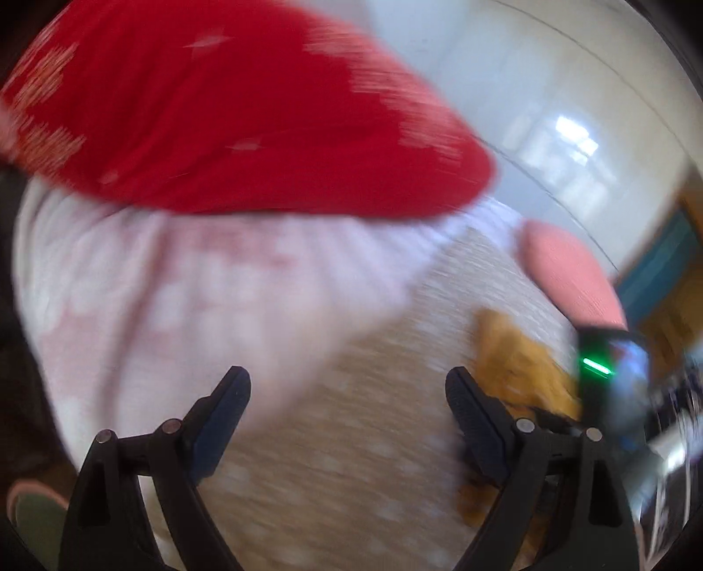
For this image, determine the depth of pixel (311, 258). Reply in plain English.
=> That's 24.8 centimetres.
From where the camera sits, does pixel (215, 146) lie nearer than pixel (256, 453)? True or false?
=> False
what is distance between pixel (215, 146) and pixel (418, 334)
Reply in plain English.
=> I'd say 23.2 centimetres.
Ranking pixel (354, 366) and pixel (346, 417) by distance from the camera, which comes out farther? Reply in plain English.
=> Pixel (354, 366) is the more distant one.
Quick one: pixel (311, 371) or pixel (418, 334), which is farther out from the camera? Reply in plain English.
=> Farther: pixel (418, 334)
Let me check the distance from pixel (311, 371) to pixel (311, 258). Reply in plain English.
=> It's about 11.3 centimetres.
